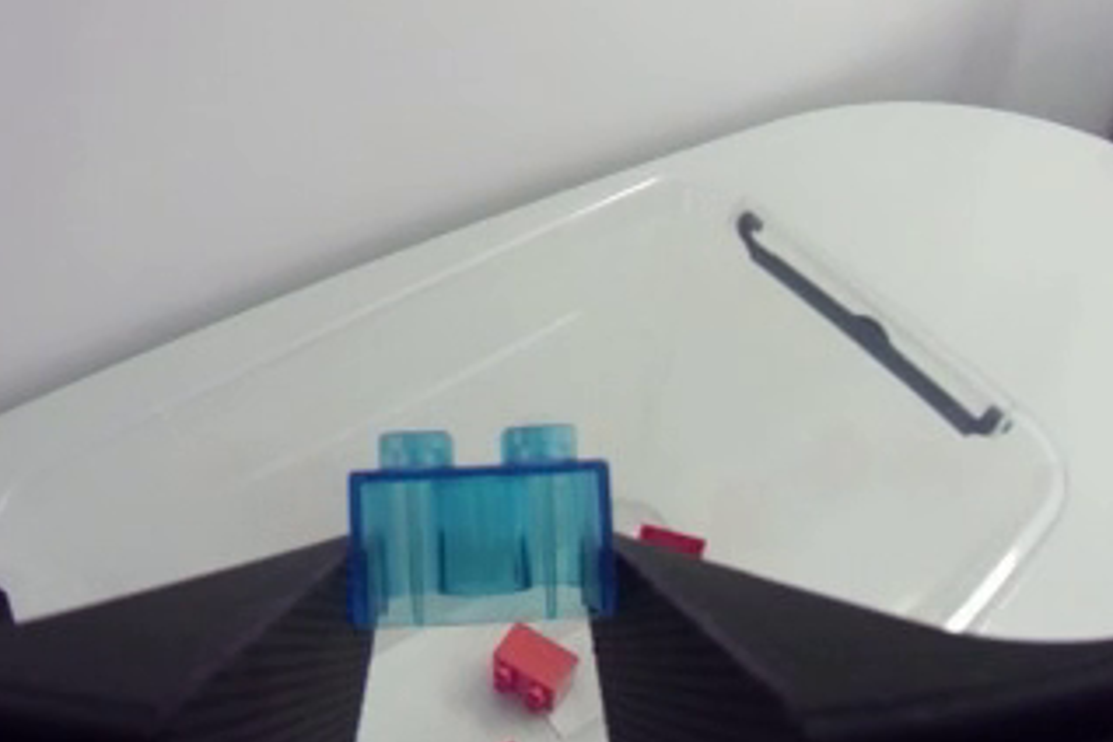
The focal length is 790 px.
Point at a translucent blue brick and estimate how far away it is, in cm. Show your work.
Position in the image: (481, 540)
Opposite edges: (351, 531), (606, 519)
Size in pixels = sqrt((606 - 351)^2 + (531 - 519)^2) = 255 px
True size ≈ 3.2 cm
Depth = focal length * true size / size in pixels = 790 * 3.2 / 255 = 9.9 cm
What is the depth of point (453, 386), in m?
0.277
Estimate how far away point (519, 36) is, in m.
0.490
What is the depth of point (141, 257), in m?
0.456
